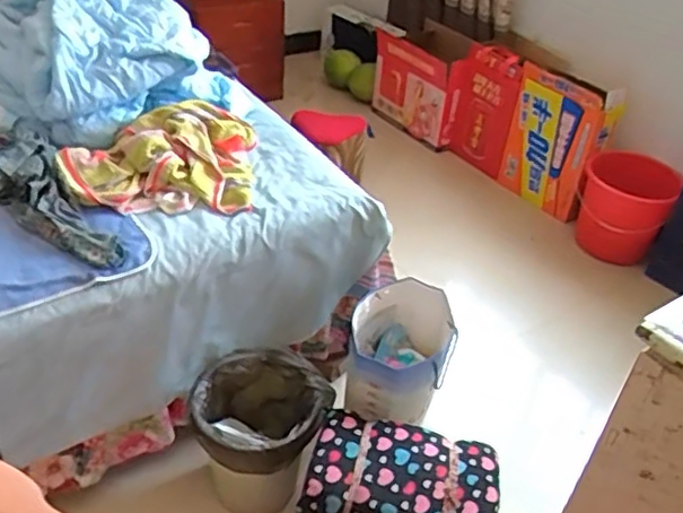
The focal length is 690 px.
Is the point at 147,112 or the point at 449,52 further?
the point at 449,52

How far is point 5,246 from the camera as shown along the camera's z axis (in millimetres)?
1375

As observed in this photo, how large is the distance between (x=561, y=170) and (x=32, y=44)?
1.756 m

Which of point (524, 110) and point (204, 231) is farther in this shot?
point (524, 110)

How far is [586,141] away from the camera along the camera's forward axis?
2.371m

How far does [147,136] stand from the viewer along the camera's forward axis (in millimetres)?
1525

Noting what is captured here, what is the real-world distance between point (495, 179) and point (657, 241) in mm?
691

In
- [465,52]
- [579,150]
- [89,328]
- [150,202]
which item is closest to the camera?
[89,328]

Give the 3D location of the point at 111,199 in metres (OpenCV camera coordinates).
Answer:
(-0.469, -0.116, 1.444)

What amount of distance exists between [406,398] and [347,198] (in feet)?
1.498

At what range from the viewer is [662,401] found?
2.800 ft

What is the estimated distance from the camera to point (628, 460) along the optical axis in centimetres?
93.1

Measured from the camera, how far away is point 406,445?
1283 millimetres

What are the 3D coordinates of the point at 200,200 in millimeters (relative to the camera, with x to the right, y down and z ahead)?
(-296, -118, 1479)

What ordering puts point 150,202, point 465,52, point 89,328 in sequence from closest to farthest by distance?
point 89,328 → point 150,202 → point 465,52

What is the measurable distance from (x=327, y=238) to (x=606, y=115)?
122.0cm

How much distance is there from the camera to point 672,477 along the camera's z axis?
87.9cm

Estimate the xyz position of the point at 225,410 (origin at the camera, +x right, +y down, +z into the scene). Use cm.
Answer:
(-25.3, 33.7, 153.2)

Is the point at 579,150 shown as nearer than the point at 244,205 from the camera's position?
No

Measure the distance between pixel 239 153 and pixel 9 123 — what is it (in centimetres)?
52.0

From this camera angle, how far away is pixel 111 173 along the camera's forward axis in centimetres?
149.0

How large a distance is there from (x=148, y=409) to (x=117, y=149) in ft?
1.835

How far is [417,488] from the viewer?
122.0 cm
